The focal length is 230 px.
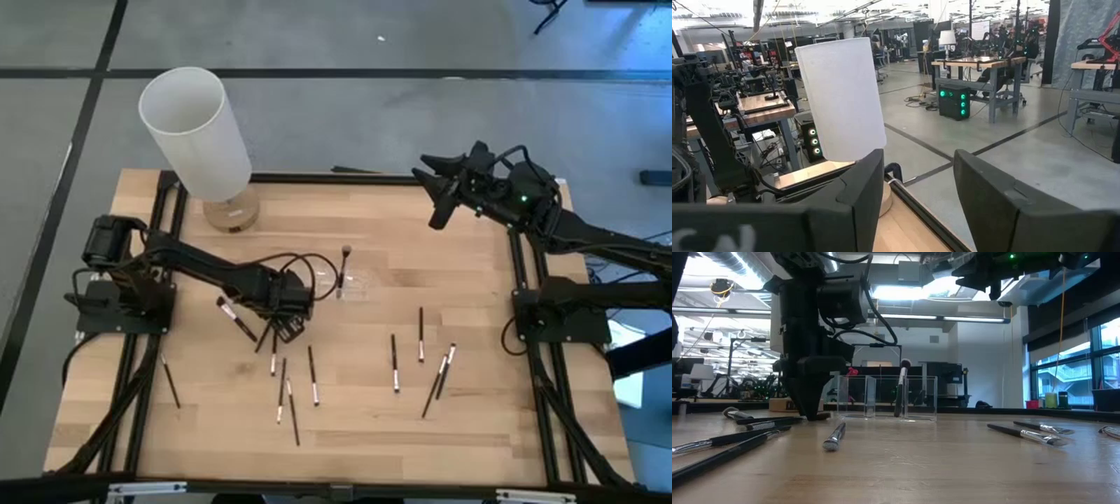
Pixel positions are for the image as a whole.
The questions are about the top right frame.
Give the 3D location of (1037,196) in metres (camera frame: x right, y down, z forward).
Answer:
(0.041, 0.020, 0.065)

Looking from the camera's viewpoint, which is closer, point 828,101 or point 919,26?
point 828,101

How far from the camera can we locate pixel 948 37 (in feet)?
13.335

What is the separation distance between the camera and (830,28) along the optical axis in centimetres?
522.3

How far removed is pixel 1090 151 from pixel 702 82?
3359 millimetres

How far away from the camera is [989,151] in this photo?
280.6 centimetres

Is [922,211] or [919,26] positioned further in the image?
[919,26]

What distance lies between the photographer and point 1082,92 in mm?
2804

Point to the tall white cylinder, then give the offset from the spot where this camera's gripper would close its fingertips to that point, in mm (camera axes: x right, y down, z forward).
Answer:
(844,94), offset (-119, -81, 363)

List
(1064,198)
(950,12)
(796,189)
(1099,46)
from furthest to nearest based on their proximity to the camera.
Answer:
(950,12) → (1099,46) → (1064,198) → (796,189)

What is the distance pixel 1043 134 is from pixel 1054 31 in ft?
9.802

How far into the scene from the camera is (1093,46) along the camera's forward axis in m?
2.948

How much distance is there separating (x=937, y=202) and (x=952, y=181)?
356 mm

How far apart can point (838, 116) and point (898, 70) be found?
5.922m

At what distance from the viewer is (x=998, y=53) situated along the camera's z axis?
3.702 metres

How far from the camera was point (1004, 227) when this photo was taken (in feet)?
0.216

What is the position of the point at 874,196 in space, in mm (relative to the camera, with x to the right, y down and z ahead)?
(-8, 27, 88)

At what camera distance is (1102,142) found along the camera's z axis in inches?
107.15
